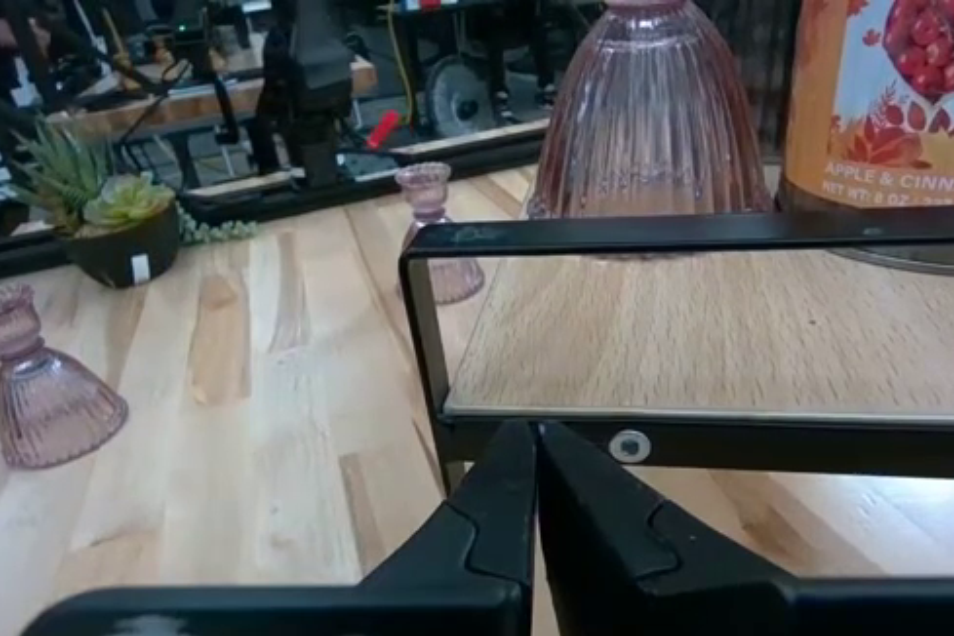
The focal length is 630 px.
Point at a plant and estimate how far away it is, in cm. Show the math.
Location: (69, 168)
Edge pixels: (35, 206), (75, 136)
Apparent size = √((75 − 35)² + (206 − 136)²) = 81 px
True size ≈ 7.0 cm
Depth = focal length × true size / apparent size = 630 × 7.0 / 81 = 54.4 cm
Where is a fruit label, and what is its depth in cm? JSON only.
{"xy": [953, 88], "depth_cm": 12.2}
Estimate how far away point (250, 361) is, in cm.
43.1
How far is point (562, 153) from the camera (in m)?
0.173
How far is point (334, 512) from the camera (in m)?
0.302
